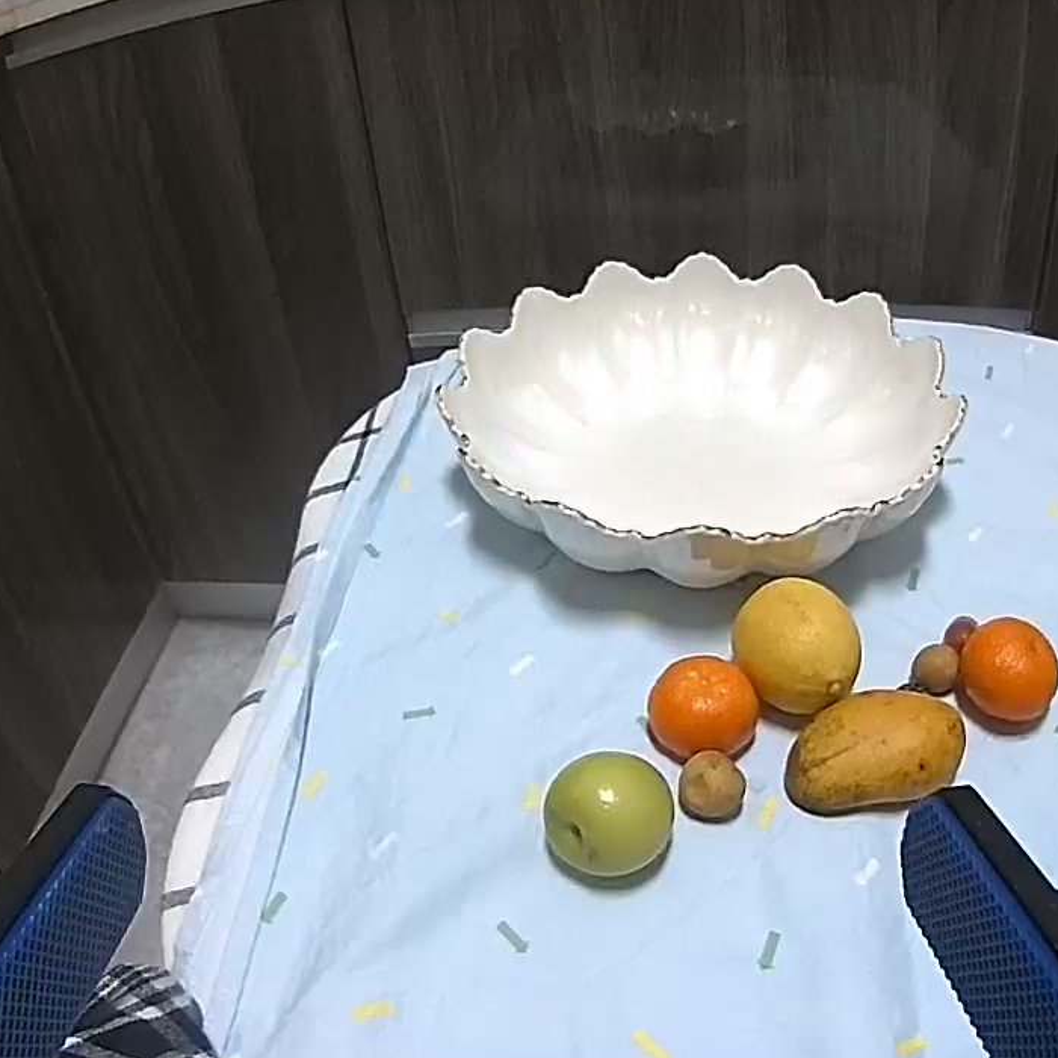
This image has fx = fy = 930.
Q1. Camera distance of the lemon @ (798, 644)?
A1. about 36.7 cm

Q2. Edge to edge, how wide is the lemon @ (798, 644)?
A2. about 5.0 cm

Q3. Give your best guess for how wide the green apple @ (605, 813) is.
A3. about 4.7 cm

Q4. From the camera, how far is the green apple @ (605, 813)?
A4. about 32.2 cm

Q5. Distance, the green apple @ (605, 813) to the lemon @ (798, 644)?
A5. about 10.9 cm

